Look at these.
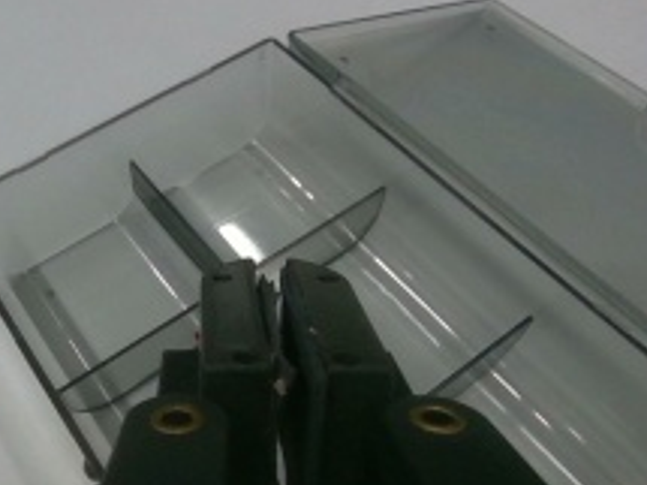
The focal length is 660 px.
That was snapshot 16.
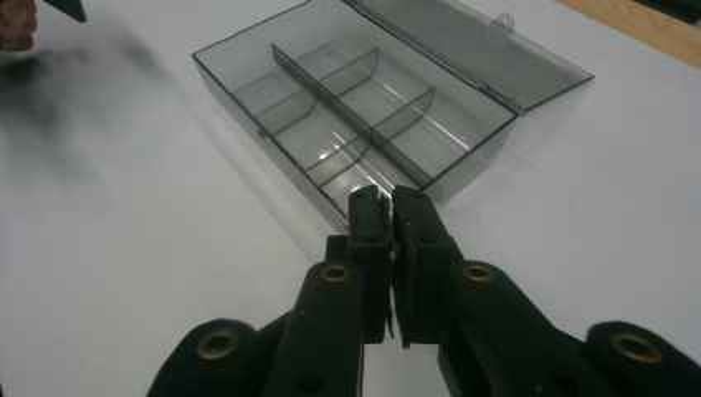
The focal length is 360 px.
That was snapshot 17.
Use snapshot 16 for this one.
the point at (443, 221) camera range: 212 mm
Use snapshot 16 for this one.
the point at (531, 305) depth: 219 mm
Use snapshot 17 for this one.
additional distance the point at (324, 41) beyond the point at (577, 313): 122 mm
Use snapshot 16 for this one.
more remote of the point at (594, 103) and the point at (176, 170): the point at (594, 103)
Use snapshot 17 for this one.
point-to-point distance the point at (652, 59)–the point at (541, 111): 126 mm
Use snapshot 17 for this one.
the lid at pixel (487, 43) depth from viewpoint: 318 mm
